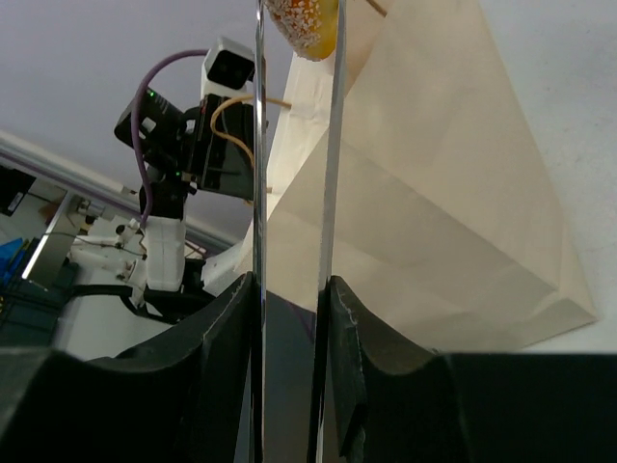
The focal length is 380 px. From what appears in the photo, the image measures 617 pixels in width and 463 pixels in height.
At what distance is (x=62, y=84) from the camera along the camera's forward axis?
0.683 meters

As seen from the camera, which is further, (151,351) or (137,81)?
(137,81)

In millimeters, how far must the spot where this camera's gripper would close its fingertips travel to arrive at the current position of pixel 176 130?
364

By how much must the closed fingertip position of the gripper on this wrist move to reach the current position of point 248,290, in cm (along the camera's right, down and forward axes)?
(-1.3, 0.1, -2.9)

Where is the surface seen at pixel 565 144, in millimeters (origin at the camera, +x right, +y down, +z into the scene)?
(304, -110, 443)

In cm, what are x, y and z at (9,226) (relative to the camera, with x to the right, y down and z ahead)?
(-235.7, -8.7, 293.4)

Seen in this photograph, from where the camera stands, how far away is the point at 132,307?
174.6 centimetres

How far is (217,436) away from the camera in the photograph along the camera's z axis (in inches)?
2.84

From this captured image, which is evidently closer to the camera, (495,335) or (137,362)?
(137,362)

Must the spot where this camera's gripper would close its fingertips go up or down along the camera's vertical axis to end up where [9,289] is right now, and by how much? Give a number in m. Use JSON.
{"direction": "down", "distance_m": 0.317}

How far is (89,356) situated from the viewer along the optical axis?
2438 mm

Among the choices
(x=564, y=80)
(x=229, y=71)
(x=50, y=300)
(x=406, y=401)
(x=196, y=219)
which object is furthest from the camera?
(x=50, y=300)

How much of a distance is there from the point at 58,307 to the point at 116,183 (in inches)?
87.27

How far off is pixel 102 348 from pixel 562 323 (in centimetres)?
280.5

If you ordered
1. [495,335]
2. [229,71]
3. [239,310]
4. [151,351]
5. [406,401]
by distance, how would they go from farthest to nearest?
[229,71]
[495,335]
[239,310]
[151,351]
[406,401]

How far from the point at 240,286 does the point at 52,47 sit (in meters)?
0.754

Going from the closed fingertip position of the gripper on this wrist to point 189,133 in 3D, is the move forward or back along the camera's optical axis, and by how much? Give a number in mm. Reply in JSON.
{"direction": "forward", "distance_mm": 302}

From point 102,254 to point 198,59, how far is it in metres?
0.968

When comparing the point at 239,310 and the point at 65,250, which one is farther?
the point at 65,250

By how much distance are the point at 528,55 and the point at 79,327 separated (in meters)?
2.878

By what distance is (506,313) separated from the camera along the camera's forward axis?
0.337 meters

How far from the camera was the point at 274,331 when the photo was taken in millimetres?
764

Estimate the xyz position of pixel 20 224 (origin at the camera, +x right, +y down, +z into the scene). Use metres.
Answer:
(-2.334, -0.105, 3.023)

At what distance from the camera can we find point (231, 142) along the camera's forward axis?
39.2 centimetres

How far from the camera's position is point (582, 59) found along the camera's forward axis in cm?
46.8

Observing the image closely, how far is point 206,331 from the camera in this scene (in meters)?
0.087
